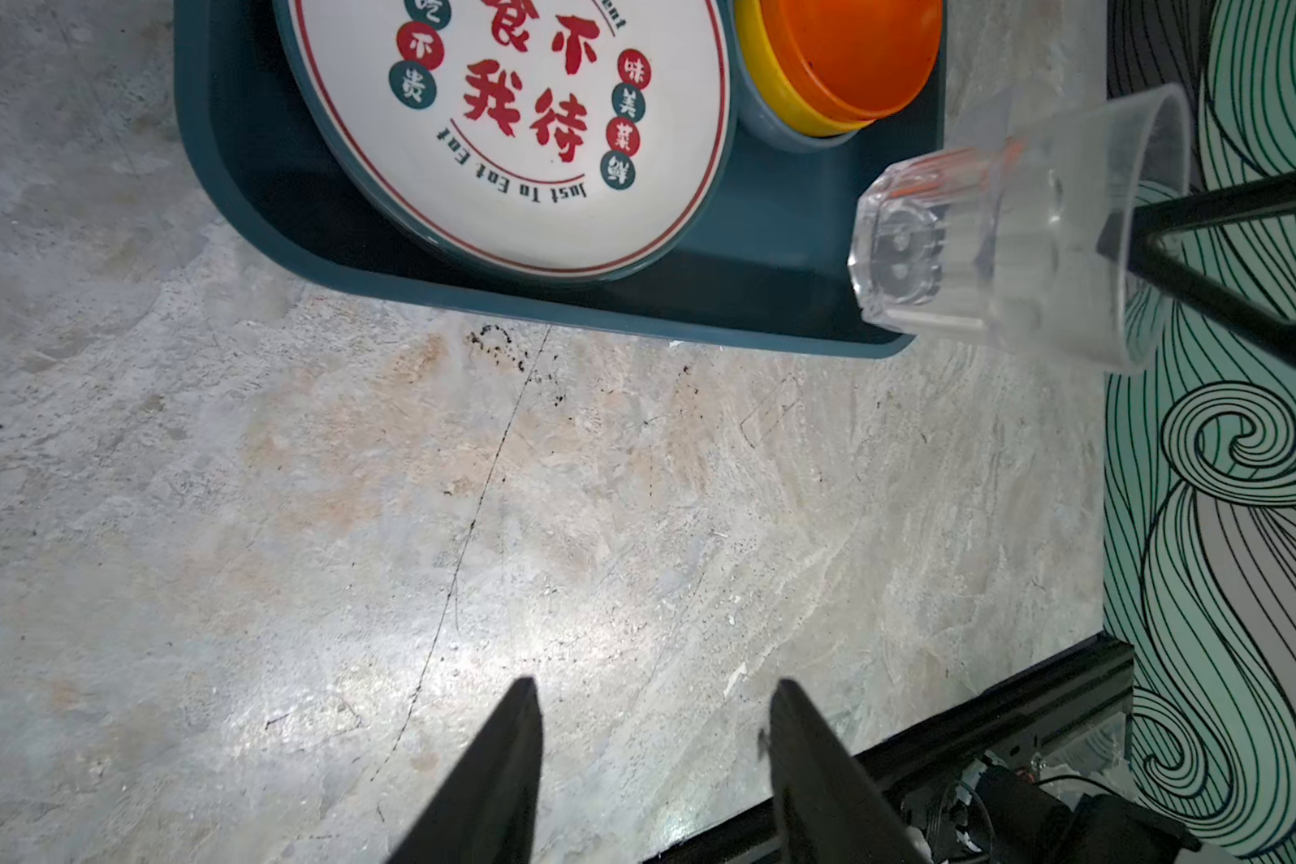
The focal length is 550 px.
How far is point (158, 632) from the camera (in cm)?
21.4
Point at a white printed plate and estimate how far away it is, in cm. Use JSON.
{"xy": [505, 26], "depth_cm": 24.5}
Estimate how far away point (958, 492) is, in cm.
46.2
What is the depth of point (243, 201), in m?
0.165
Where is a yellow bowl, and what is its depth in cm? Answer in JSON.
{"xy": [781, 97], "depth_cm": 28.5}
